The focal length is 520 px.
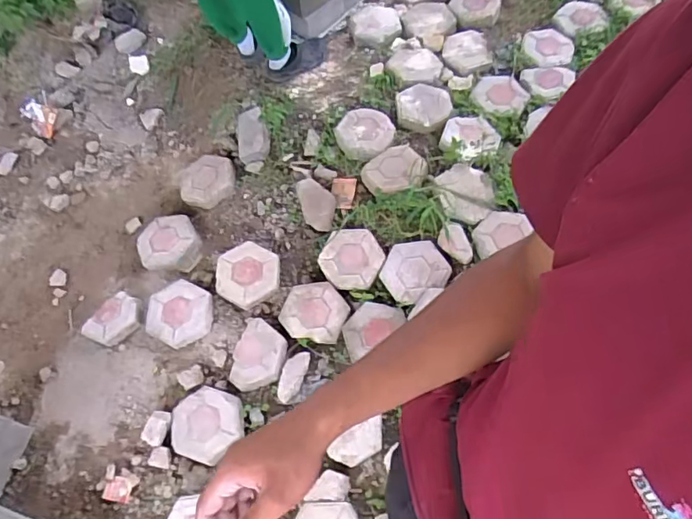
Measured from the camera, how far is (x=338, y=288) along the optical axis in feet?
5.530

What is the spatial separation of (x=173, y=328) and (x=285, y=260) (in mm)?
408

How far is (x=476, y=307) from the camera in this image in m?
0.452

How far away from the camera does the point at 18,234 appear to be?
6.300 ft

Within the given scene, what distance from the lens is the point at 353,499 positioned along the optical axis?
142.8 centimetres

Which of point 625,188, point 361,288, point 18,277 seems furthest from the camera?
point 18,277

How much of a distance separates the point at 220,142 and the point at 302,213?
19.57 inches

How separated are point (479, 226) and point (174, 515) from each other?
124.0 centimetres

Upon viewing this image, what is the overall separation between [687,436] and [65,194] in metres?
2.166

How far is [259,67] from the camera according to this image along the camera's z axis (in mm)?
2042

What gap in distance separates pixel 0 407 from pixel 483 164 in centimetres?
175.5

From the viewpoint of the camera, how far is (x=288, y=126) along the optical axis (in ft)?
6.227

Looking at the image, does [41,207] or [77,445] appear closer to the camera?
[77,445]

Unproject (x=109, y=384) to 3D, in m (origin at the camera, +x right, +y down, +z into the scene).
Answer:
(-0.736, 0.391, 1.633)

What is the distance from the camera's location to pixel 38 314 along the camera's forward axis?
5.866ft

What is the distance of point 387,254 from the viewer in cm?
169.0

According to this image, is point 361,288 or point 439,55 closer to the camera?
point 361,288

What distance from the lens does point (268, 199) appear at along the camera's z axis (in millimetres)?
1850

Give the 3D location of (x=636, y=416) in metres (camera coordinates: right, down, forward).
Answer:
(0.118, 0.064, 0.210)

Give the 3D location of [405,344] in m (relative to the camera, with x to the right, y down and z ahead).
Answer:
(0.053, 0.075, 0.459)

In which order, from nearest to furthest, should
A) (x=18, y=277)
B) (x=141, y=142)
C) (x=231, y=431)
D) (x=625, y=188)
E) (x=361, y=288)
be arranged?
(x=625, y=188) → (x=231, y=431) → (x=361, y=288) → (x=18, y=277) → (x=141, y=142)

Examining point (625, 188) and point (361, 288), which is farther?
point (361, 288)

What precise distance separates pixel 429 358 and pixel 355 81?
1.796 meters
